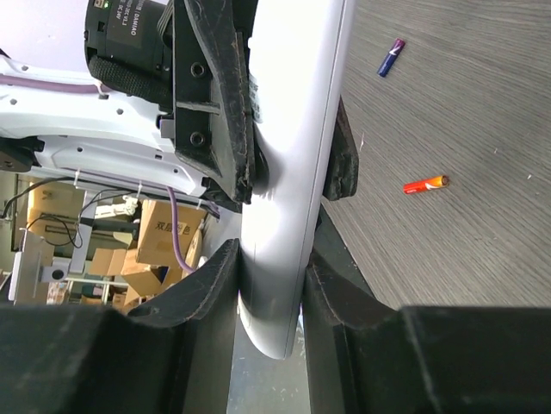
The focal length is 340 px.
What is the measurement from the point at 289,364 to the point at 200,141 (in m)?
0.386

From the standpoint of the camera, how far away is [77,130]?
0.308 metres

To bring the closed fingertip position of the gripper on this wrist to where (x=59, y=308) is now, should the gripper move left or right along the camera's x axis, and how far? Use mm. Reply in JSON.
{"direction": "left", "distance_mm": 19}

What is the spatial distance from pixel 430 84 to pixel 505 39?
7.1 centimetres

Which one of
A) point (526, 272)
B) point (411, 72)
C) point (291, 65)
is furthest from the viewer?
point (411, 72)

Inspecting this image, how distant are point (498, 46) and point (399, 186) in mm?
144

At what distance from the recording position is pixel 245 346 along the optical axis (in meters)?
0.577

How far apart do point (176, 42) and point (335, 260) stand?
32.3cm

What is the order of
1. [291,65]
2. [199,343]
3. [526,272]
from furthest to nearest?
[526,272], [291,65], [199,343]

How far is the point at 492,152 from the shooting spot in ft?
0.870

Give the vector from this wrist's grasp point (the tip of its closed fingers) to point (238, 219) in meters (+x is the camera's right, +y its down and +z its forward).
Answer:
(-0.077, 0.009, 0.566)

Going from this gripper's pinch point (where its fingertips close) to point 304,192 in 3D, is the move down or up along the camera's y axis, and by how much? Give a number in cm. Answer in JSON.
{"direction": "up", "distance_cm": 2.2}

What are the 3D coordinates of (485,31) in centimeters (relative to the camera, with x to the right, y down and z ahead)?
(18.1, -15.2, 29.0)

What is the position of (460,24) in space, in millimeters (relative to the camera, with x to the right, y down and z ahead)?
(174, -172, 316)

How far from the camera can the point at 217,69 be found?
0.104 m

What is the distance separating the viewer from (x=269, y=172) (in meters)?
0.098

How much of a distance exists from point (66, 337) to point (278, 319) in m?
0.100

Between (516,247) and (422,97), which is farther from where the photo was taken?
(422,97)

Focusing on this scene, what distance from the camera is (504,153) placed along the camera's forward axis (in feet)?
0.840

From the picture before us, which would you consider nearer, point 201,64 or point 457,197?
point 201,64

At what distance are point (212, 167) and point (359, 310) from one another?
0.074 metres

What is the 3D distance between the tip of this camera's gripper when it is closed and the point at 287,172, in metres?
0.061

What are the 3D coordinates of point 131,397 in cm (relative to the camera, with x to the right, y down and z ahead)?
(-1.8, 2.3, 4.1)

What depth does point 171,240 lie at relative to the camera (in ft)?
3.206

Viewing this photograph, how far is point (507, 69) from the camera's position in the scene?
26.7 cm

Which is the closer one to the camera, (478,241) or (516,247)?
(516,247)

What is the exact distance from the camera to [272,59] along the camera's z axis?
86mm
